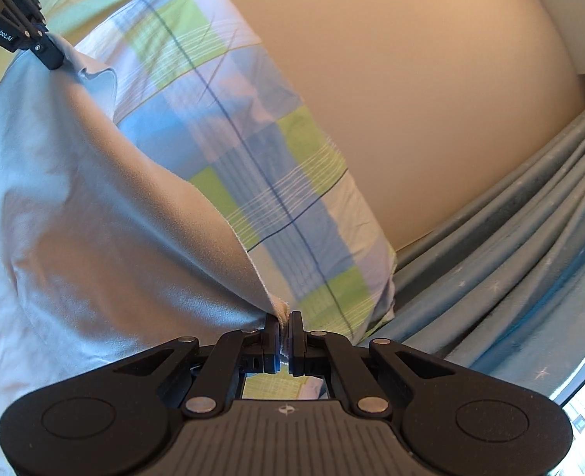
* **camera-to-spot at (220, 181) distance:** 19.5 in
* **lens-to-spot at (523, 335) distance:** 15.9 in
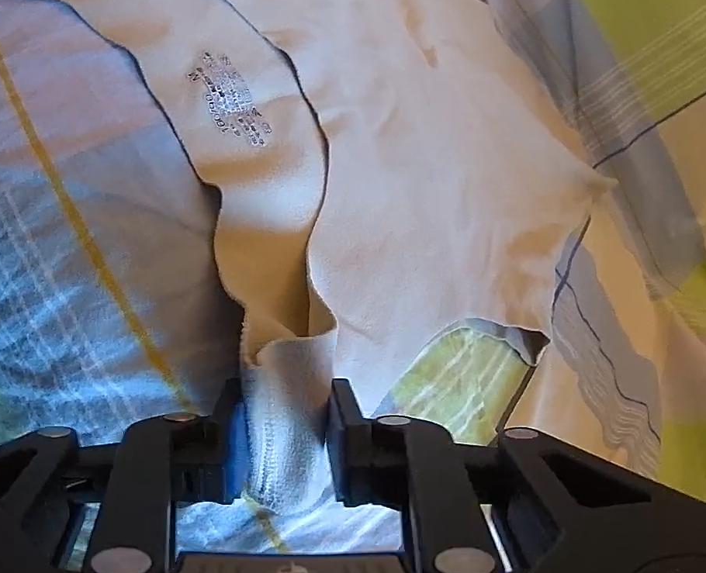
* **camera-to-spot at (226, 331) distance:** 7.0 in
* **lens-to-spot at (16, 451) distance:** 3.0 in
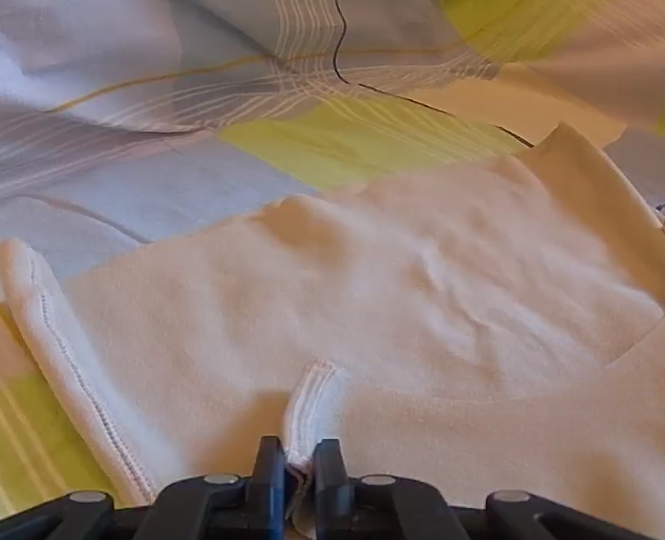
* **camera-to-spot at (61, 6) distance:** 10.6 in
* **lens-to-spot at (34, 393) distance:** 7.0 in
